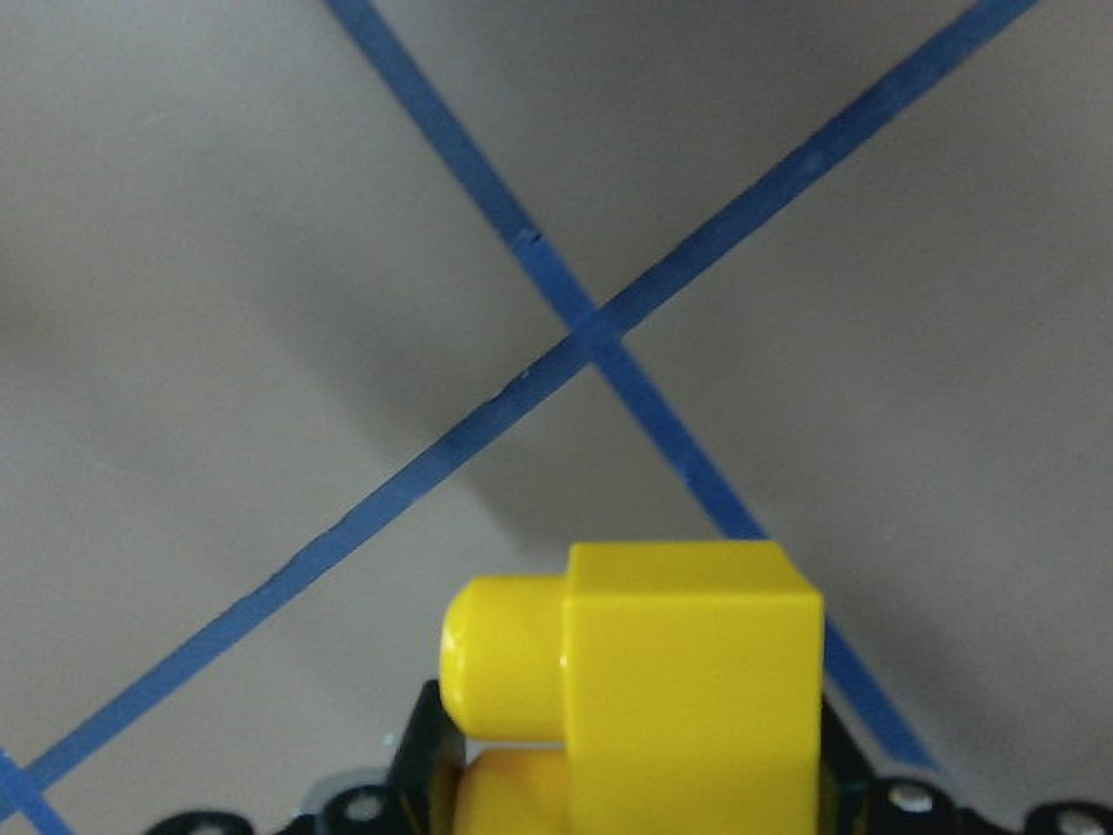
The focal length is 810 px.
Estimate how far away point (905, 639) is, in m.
0.23
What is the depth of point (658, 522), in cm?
23.4
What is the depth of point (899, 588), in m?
0.23
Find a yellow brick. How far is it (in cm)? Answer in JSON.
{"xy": [670, 679], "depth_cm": 12.8}
